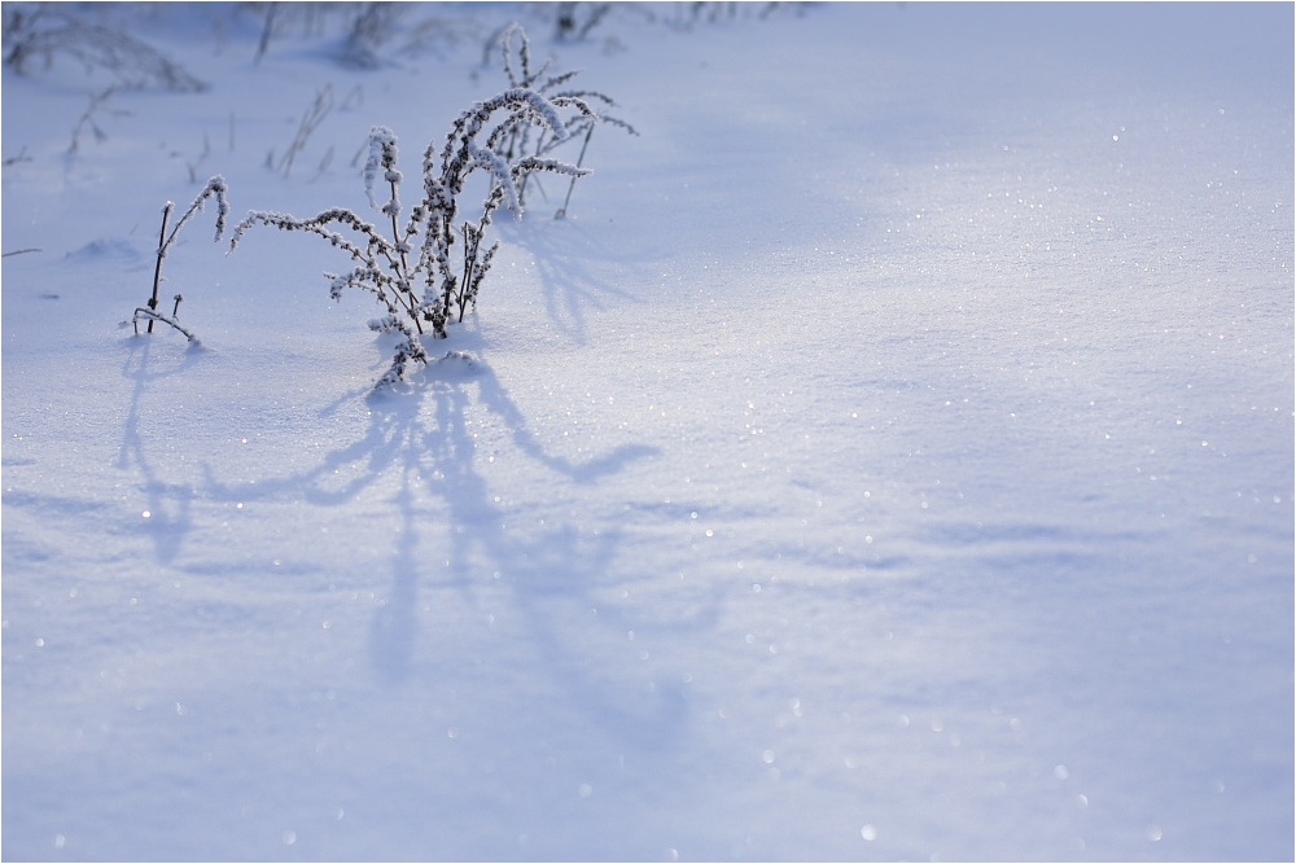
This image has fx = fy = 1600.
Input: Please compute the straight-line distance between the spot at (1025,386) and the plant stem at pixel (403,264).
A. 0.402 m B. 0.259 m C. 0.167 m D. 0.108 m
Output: A. 0.402 m
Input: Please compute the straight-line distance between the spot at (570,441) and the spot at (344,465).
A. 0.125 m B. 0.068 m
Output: A. 0.125 m
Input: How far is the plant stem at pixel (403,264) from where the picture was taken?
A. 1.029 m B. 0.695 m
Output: A. 1.029 m
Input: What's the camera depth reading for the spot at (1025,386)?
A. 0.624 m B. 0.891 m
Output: B. 0.891 m
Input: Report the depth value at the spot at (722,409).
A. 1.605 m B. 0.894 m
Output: B. 0.894 m
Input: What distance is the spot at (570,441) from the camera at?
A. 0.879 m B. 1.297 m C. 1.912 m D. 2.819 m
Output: A. 0.879 m
